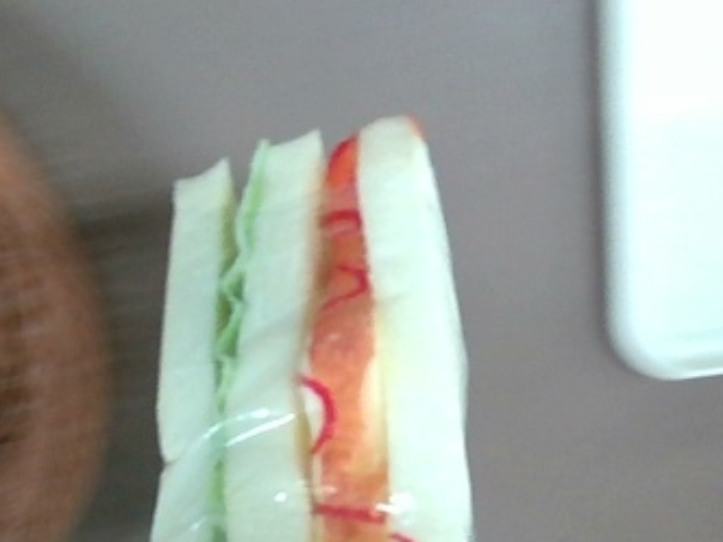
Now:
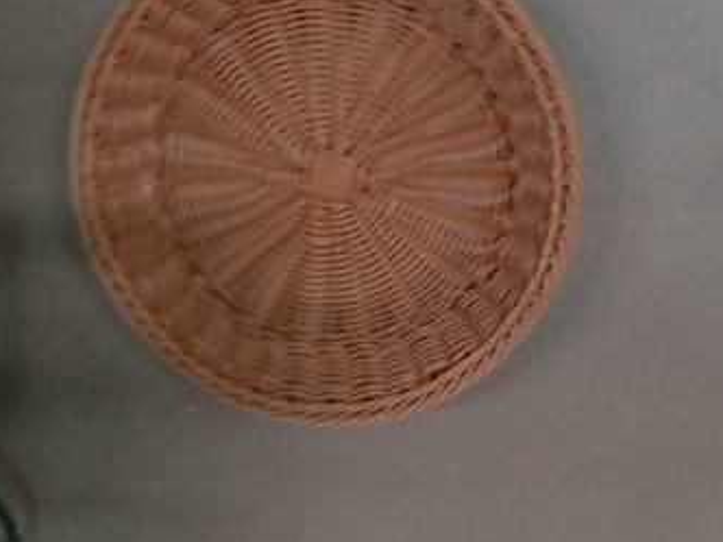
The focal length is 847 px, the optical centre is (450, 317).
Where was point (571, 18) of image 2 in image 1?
[27, 12]
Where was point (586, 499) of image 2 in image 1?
out of view
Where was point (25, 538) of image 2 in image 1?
out of view
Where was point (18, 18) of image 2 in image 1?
out of view
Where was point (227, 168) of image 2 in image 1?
out of view
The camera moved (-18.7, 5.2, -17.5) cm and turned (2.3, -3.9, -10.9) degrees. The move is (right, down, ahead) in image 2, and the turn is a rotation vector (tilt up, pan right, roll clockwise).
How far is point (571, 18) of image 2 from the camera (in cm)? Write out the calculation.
Match in image 1: (27, 12)
Lens distortion: small
Corrected for the turn = (27, 12) rotated by (-2.3, 3.9, 10.9) degrees = (161, -8)
Disparity in x = 161 - 571 = -410 px
Pixels from centre = 161 - 450 = -289 px
Depth = (focal length * move right - pixels from centre * move ahead) / disparity = (847 * (-18.7) - (-289) * (-17.5)) / (-410) = (-15838.9 - 5057.5) / (-410) = -20896.4 / (-410) = 51.0 cm
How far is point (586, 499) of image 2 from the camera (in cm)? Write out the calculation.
Match in image 1: out of view, so can't triangulate
Estimated depth ~ 59.5 cm
